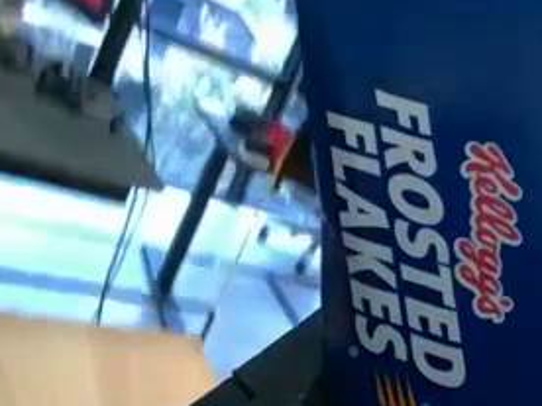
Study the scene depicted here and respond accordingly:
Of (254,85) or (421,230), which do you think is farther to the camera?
(254,85)

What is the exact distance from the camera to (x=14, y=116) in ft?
3.510

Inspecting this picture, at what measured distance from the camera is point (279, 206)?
330.4cm

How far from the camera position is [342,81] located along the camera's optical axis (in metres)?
0.069

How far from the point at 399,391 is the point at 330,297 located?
0.52 inches

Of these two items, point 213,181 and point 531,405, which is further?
point 213,181

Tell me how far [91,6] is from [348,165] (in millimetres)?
997

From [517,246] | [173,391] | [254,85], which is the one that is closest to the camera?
[517,246]

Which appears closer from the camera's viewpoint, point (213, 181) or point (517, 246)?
point (517, 246)

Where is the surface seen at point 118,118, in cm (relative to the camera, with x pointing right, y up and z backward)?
(-27.4, 15.8, -127.7)

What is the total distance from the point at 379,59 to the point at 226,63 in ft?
10.389

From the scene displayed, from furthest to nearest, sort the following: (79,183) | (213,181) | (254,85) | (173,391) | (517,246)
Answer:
1. (254,85)
2. (213,181)
3. (79,183)
4. (173,391)
5. (517,246)

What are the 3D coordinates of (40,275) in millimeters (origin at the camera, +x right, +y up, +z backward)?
(-841, -274, -2612)

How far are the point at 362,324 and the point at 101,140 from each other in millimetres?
1132

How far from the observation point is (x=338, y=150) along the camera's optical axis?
2.75 inches

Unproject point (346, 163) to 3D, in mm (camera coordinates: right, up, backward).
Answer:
(8, 4, -70)

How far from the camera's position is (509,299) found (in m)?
0.067

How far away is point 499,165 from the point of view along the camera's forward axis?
66 millimetres

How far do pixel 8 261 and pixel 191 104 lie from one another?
3.510 ft

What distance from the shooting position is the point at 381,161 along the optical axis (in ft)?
0.225

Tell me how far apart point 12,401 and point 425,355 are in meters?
0.486

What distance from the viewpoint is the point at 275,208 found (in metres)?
3.302

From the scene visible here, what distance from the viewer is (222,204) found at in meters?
3.264
